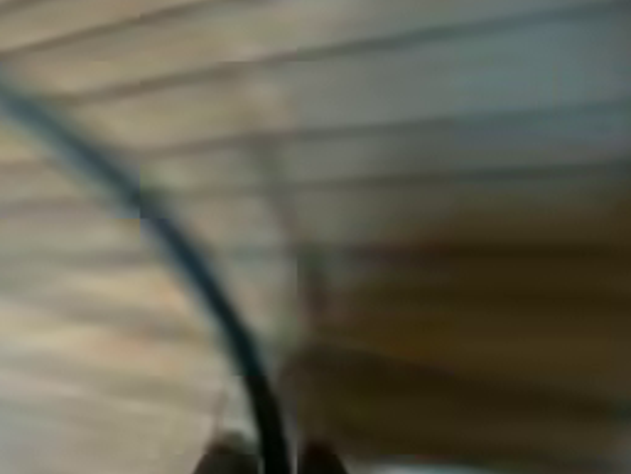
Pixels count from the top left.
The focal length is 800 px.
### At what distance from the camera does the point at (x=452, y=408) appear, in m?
0.100 m

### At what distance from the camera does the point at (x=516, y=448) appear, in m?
0.098 m

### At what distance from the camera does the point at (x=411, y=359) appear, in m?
0.101 m

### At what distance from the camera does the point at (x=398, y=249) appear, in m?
0.096 m

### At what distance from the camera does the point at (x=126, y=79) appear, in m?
0.106 m

